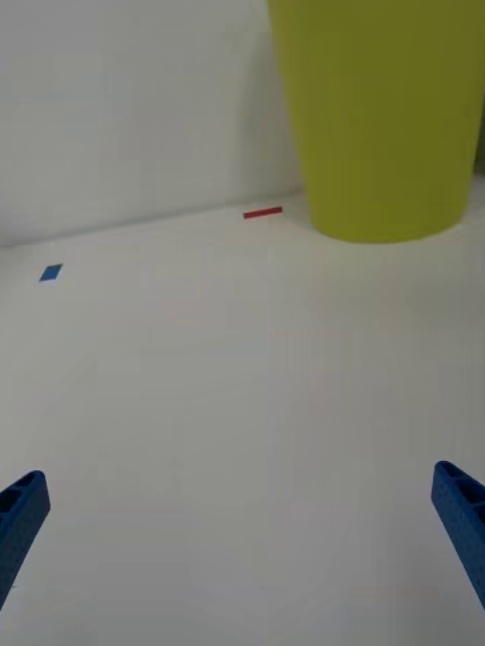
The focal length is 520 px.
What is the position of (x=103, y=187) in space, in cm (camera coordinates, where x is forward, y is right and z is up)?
(63.0, -16.7, 16.3)

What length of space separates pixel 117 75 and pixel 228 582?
0.52m

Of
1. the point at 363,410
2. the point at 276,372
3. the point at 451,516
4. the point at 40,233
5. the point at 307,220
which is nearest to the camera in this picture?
the point at 451,516

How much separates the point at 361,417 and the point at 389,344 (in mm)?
75

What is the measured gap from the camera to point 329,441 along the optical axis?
0.973ft

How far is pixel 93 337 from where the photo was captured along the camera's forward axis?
44.4 centimetres

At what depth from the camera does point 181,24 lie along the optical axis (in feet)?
1.75

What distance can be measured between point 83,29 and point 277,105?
0.21m

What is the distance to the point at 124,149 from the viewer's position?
60.5cm

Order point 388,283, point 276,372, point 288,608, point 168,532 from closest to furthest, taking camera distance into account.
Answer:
point 288,608 < point 168,532 < point 276,372 < point 388,283

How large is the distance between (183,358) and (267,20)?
0.37 meters

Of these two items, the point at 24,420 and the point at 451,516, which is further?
the point at 24,420

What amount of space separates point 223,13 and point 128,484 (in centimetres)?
46.6

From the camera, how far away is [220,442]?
0.31 metres

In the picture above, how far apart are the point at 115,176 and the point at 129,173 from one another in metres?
0.02

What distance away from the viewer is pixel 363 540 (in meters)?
0.24

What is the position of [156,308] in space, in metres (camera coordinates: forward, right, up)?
(0.466, -0.076, 0.013)

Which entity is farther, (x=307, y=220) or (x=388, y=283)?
(x=307, y=220)

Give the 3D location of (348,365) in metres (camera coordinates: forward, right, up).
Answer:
(0.351, 0.071, -0.029)

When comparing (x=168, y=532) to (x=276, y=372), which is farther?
(x=276, y=372)

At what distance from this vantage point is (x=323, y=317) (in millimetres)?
405

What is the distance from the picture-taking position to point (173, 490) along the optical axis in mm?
286

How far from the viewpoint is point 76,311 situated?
0.49 metres
